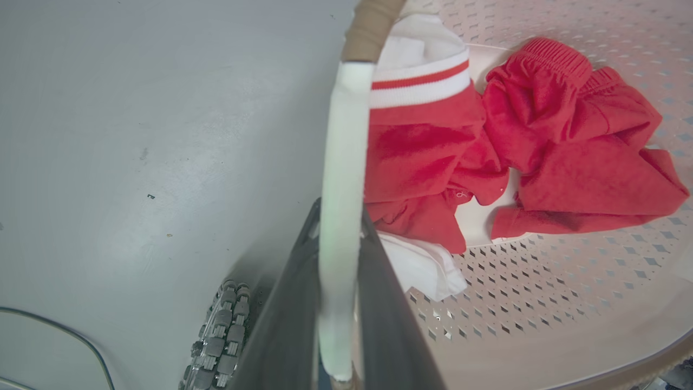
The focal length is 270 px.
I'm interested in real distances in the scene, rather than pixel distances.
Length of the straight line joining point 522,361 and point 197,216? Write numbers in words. Four hundred twenty-four millimetres
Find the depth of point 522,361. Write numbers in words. Two hundred five millimetres
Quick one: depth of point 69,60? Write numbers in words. Three hundred twenty-six millimetres
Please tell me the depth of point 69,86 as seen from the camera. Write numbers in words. Three hundred twenty-eight millimetres
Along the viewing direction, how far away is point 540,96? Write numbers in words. Two hundred twenty-seven millimetres
